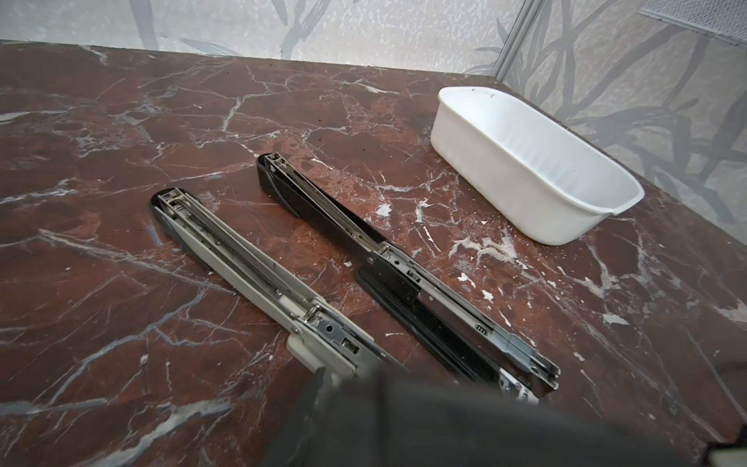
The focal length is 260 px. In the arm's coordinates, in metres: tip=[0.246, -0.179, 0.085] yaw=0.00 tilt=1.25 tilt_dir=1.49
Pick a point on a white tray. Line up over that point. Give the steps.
White tray: pixel (525, 182)
Spot straight below the gripper: (339, 429)
Error right in the image ≈ 0.170 m
Error up in the image ≈ 0.192 m
Image right, in the arm's axes = (cos(yaw), sin(yaw)) = (cos(0.00), sin(0.00)) = (1.000, 0.000)
Image up, in the arm's axes = (-sin(yaw), cos(yaw)) = (0.000, 1.000)
Move = error right * image right + error up * image up = 0.170 * (1.000, 0.000) + 0.192 * (0.000, 1.000) = (0.170, 0.192) m
New position = tip + move = (0.246, -0.179) + (0.170, 0.192) = (0.416, 0.013) m
Distance to move = sqrt(0.170^2 + 0.192^2) = 0.256 m
Lined up before moving (within 0.02 m)? 0.256 >= 0.02, so no
